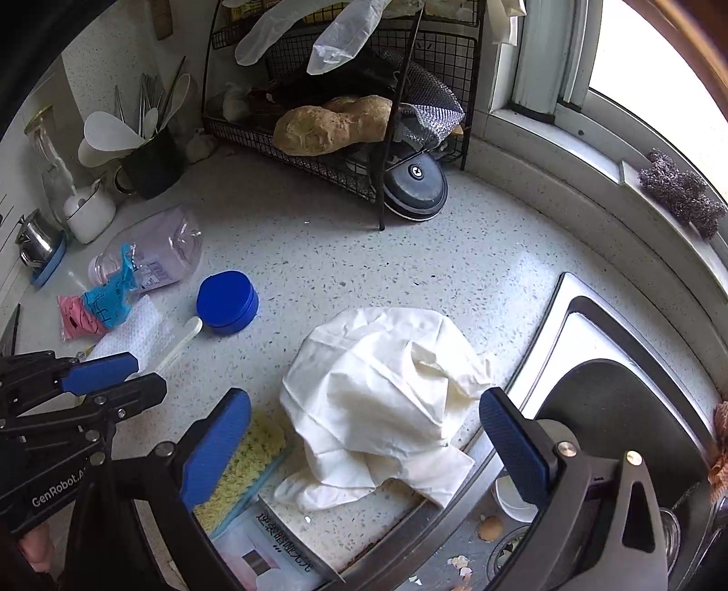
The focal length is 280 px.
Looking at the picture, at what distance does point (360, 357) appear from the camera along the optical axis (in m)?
0.10

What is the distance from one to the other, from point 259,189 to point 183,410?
0.23m

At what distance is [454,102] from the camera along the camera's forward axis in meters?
0.20

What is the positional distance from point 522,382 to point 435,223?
14.8cm

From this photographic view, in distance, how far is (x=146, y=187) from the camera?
0.28 metres

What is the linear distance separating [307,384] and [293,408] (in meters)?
0.01

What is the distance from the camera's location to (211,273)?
207 mm

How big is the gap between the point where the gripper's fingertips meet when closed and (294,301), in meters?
0.09

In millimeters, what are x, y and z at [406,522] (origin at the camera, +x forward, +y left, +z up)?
(113, -21, -110)

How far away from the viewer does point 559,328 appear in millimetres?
170

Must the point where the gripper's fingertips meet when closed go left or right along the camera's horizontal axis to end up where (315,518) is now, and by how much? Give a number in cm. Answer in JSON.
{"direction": "left", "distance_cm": 2.8}

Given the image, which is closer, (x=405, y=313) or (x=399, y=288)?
(x=405, y=313)

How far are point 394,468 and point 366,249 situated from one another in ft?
0.51

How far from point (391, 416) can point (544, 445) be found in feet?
0.20

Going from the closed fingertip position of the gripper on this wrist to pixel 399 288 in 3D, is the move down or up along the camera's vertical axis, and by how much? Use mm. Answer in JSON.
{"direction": "up", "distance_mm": 52}

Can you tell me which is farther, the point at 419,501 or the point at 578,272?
the point at 578,272

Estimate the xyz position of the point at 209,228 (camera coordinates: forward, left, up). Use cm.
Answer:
(23.9, 15.7, 8.3)

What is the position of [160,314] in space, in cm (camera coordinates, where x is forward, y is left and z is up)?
(18.2, 16.8, -0.3)

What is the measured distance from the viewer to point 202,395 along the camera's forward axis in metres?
0.15

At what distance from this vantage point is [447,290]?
19.0 centimetres

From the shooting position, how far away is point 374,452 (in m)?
0.12

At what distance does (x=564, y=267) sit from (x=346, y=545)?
0.27 m

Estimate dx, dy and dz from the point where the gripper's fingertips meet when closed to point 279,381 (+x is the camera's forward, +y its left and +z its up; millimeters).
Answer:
(31, 54, -7)

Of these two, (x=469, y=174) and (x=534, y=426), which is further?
(x=469, y=174)

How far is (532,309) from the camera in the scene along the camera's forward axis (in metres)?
0.18

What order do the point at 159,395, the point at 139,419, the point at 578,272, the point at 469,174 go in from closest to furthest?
the point at 159,395
the point at 139,419
the point at 578,272
the point at 469,174

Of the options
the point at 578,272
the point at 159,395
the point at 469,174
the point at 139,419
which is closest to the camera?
the point at 159,395
